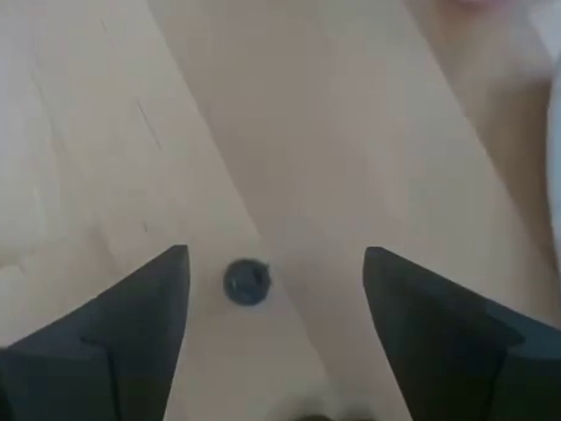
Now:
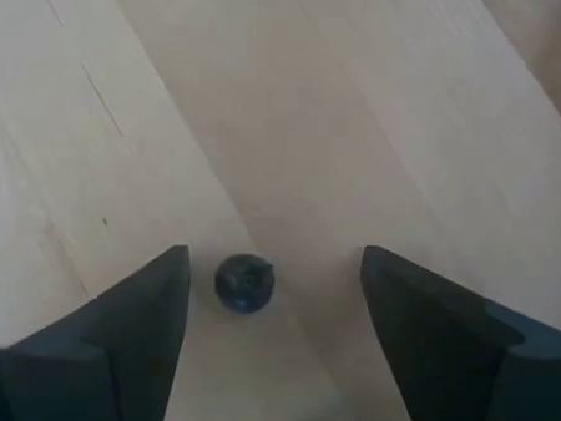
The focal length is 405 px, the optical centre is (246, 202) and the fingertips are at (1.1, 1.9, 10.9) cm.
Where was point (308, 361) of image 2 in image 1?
[303, 347]
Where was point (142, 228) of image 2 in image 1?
[173, 233]
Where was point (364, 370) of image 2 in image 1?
[350, 356]
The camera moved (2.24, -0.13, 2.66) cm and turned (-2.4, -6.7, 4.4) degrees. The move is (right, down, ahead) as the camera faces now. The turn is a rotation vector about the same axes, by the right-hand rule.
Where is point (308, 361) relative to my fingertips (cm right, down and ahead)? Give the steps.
In image 1: (303, 347)
Lens distortion: small
With the camera's turn undone = (303, 347) rotated by (2.4, 6.7, -4.4) degrees = (362, 325)
Disparity in x = 362 - 308 = 54 px
Pixels from centre = 362 - 246 = 116 px
Depth = (focal length * move right - pixels from centre * move ahead) / disparity = (405 * 2.24 - 116 * 2.66) / 54 = (907.2 - 308.56) / 54 = 598.64 / 54 = 11.1 cm
Right of the camera = (x - centre x) * depth / focal length = (308 - 246) * 11.1 / 405 = 1.7 cm
Down from the camera = (y - centre y) * depth / focal length = (361 - 202) * 11.1 / 405 = 4.4 cm
From the fingertips = (right, down, depth) - fingertips = (1.7, 4.4, 11.1) - (1.1, 1.9, 10.9) = (0.6, 2.5, 0.2) cm
Between the fingers? no
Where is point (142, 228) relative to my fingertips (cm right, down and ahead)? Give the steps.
In image 1: (173, 233)
Lens distortion: small
With the camera's turn undone = (173, 233) rotated by (2.4, 6.7, -4.4) degrees = (223, 219)
Disparity in x = 223 - 142 = 81 px
Pixels from centre = 223 - 246 = -23 px
Depth = (focal length * move right - pixels from centre * move ahead) / disparity = (405 * 2.24 - (-23) * 2.66) / 81 = (907.2 - (-61.18)) / 81 = 968.38 / 81 = 12.0 cm
Right of the camera = (x - centre x) * depth / focal length = (142 - 246) * 12.0 / 405 = -3.1 cm
Down from the camera = (y - centre y) * depth / focal length = (228 - 202) * 12.0 / 405 = 0.8 cm
From the fingertips = (right, down, depth) - fingertips = (-3.1, 0.8, 12.0) - (1.1, 1.9, 10.9) = (-4.2, -1.1, 1.1) cm
Between the fingers? maybe
